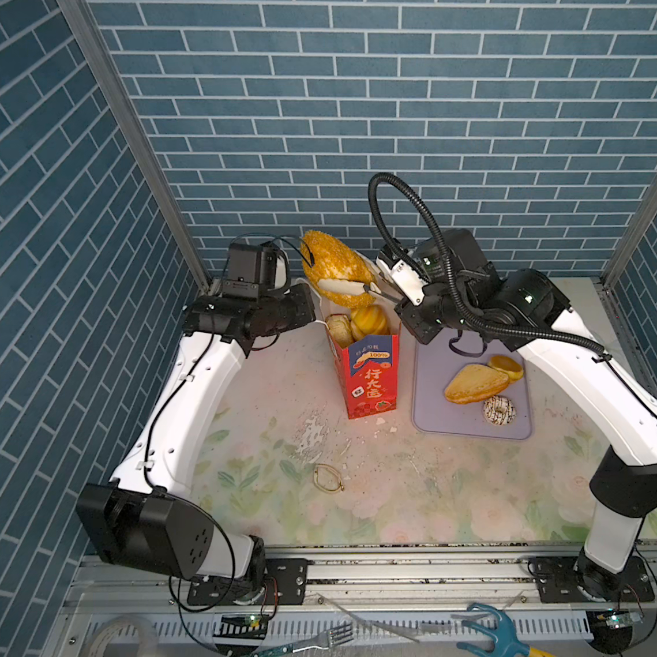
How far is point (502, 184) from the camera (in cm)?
104.6
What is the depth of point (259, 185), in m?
1.052
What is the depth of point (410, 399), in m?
0.985
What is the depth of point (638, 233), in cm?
114.5
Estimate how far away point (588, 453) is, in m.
0.915
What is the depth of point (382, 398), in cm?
93.1
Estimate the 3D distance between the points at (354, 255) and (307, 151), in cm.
36.7
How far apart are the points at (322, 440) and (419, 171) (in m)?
0.662
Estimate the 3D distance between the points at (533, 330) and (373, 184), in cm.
23.7
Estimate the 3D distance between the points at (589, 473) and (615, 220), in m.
0.662
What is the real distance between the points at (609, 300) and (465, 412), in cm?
63.1
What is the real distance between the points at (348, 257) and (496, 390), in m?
0.451
